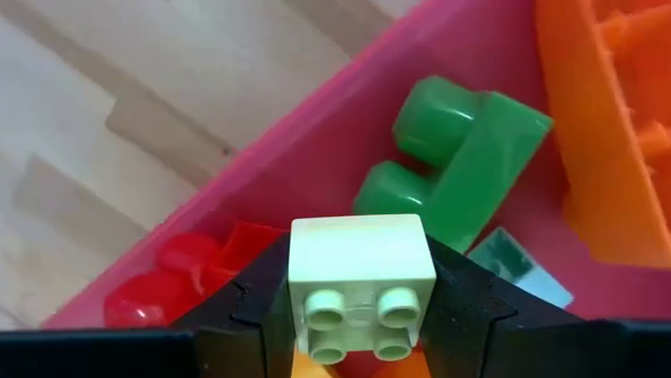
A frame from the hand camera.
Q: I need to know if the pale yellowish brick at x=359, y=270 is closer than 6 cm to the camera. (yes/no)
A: No
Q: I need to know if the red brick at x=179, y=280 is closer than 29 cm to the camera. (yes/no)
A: Yes
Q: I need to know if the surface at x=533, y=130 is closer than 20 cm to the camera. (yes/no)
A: Yes
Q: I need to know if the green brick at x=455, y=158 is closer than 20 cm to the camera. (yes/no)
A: Yes
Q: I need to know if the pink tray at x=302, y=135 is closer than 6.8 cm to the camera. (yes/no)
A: No
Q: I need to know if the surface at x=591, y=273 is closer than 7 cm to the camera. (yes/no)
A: No
